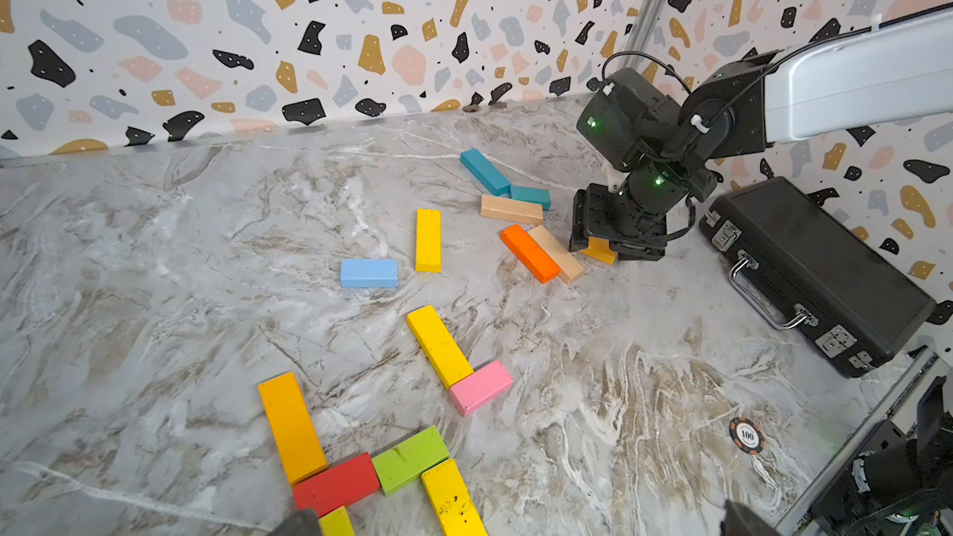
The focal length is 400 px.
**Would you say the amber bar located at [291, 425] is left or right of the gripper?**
left

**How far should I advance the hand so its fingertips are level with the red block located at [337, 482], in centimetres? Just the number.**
16.4

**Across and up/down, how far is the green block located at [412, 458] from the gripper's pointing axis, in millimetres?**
92 to the left; 183 down

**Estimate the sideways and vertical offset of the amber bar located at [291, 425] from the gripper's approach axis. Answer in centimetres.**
19.2 to the left; 15.4 down

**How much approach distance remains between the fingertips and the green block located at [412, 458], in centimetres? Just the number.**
18.9

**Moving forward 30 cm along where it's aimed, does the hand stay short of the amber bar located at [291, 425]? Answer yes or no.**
no

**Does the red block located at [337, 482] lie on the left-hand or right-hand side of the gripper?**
left

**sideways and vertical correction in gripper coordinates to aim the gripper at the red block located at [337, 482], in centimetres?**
14.6 to the left; 18.1 down

